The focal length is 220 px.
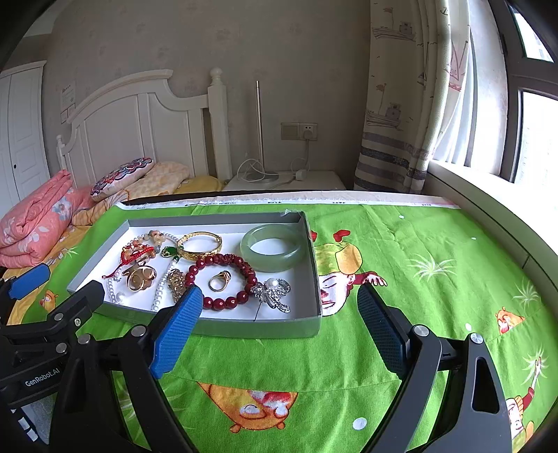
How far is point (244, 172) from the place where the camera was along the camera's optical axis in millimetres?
1033

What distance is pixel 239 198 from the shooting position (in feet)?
1.36

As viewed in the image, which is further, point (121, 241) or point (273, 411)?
point (121, 241)

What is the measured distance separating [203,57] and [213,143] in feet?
1.58

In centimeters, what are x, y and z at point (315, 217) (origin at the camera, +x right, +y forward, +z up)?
(5.5, 33.8, 2.0)

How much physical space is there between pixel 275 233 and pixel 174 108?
1014 mm

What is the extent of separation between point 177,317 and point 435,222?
40.5 centimetres

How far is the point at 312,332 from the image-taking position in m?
0.16

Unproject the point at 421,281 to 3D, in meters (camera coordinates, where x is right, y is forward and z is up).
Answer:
(0.163, 0.207, -0.059)

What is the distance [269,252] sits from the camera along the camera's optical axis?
26.5 cm

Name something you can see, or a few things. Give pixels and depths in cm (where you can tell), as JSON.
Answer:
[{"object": "jade bangle", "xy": [271, 247]}, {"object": "grey tray", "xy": [258, 329], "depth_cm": 15.5}, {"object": "gold bangle", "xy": [200, 246]}, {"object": "dark red bead bracelet", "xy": [223, 279]}, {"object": "silver brooch", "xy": [274, 293], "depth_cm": 18.5}, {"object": "green cartoon cloth", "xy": [401, 279], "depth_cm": 21.2}]

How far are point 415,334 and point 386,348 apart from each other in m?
0.01

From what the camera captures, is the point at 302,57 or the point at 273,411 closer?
the point at 273,411

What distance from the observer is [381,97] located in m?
0.60

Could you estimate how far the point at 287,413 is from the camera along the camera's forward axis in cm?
10.9

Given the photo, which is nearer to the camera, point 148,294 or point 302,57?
point 148,294

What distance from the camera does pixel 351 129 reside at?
938mm

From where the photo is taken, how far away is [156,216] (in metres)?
0.37
